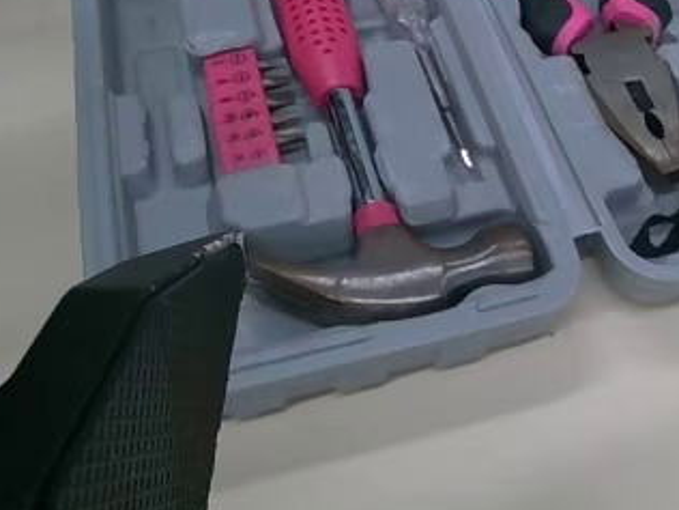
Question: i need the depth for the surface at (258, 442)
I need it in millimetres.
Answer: 212 mm

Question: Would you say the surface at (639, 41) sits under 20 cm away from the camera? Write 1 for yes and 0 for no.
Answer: 0

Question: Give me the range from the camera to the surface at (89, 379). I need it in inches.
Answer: 2.7 in

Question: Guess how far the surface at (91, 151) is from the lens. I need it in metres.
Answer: 0.244 m

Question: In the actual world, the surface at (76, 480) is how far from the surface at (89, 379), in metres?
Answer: 0.008 m

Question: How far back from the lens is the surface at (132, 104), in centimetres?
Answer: 25.2 cm

